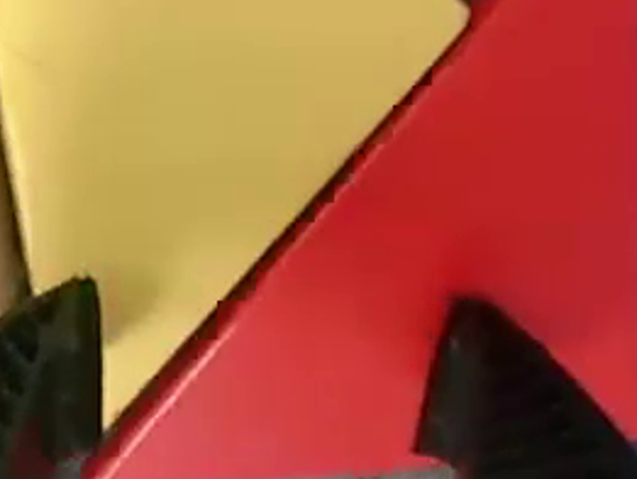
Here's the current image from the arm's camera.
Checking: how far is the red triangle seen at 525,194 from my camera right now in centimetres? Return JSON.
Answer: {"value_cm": 12.2}
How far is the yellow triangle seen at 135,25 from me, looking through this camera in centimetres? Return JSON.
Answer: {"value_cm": 11.1}
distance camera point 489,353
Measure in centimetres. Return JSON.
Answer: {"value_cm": 11.5}
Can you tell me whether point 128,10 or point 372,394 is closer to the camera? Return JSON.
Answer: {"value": "point 128,10"}
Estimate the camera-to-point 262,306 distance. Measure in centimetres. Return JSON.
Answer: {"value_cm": 12.4}
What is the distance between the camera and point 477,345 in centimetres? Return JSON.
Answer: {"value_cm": 11.6}
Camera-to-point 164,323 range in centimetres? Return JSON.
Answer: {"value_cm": 12.6}
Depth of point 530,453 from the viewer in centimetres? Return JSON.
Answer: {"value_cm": 10.2}
